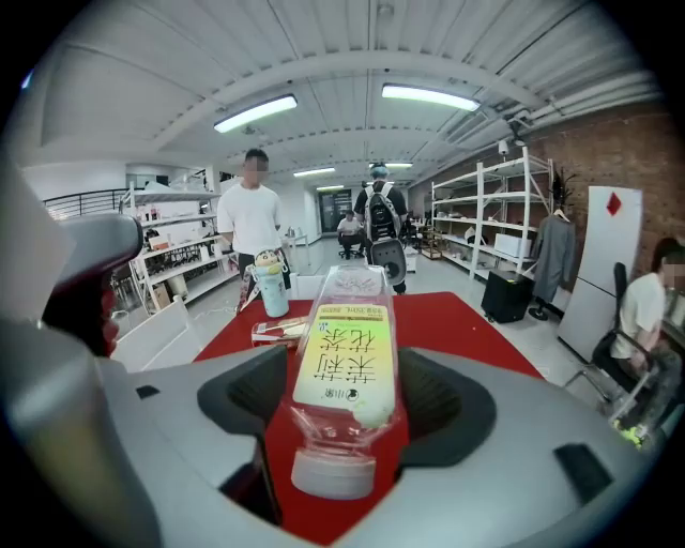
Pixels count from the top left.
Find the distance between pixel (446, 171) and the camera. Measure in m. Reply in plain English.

Pixel (446, 171) appears at a camera distance of 3.79 m.

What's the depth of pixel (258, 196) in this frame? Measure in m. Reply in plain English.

From the viewpoint of this photo, pixel (258, 196) is 1.06 m away.

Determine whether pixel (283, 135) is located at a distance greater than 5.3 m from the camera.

No.

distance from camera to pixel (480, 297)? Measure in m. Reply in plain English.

Pixel (480, 297) has a depth from the camera of 1.86 m.

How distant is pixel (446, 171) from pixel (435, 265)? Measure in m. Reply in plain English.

Going straight from pixel (435, 265) to pixel (446, 171) covers 3.01 m.

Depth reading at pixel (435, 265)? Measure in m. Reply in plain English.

Pixel (435, 265) lies at roughly 3.26 m from the camera.

